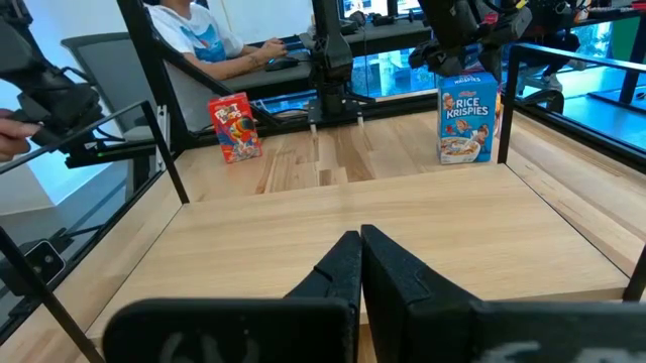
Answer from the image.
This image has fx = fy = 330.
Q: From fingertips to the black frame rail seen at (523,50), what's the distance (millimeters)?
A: 317 mm
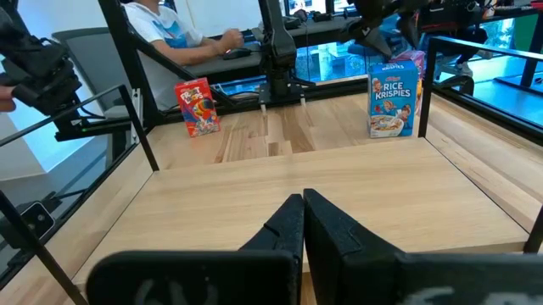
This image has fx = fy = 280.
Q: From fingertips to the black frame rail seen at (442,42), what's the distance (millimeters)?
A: 316 mm
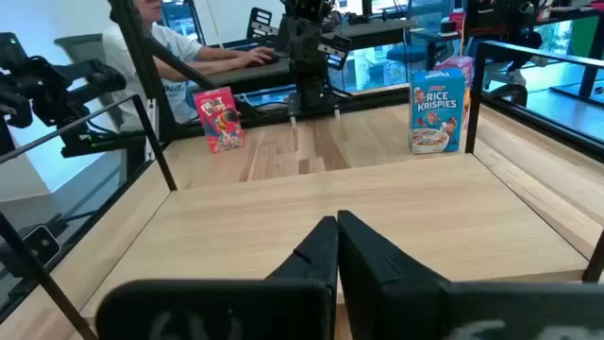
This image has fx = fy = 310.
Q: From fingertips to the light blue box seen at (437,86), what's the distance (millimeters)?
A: 411 mm
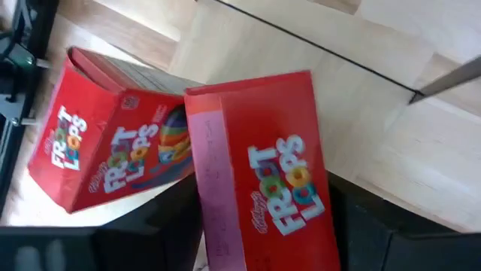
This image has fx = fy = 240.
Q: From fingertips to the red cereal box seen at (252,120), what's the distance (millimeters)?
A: 44 mm
